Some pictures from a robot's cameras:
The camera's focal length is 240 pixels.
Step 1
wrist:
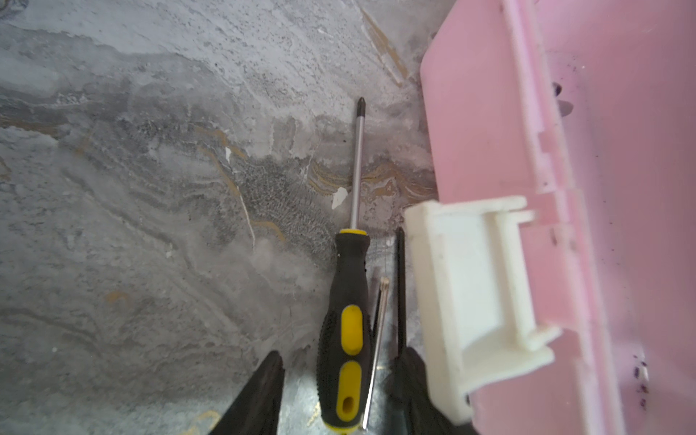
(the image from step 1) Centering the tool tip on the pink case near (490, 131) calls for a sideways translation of 2.5 inches right.
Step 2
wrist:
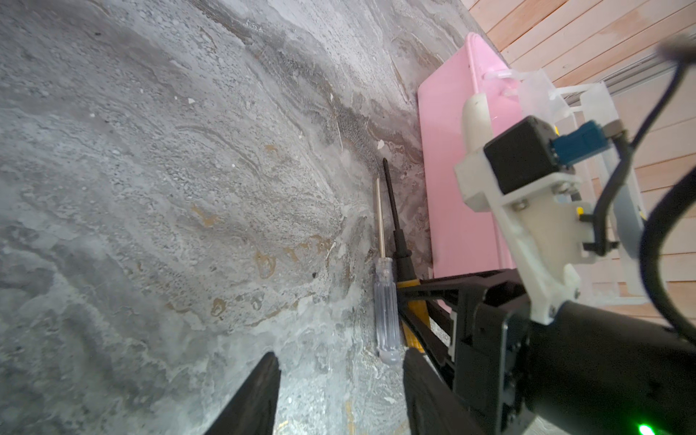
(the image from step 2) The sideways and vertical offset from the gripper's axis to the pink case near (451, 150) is 4.4 inches right and 1.6 inches up.
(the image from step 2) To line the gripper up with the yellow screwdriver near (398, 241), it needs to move 2.1 inches right.
